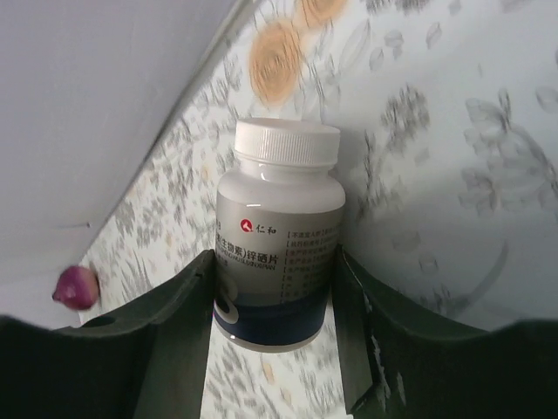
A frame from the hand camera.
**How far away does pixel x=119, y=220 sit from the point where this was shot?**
418 mm

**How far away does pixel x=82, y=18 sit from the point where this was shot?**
173 mm

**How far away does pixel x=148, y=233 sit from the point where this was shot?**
342 mm

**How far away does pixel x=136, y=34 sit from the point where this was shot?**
194 mm

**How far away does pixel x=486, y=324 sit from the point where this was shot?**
109 mm

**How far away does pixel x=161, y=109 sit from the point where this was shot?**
272 mm

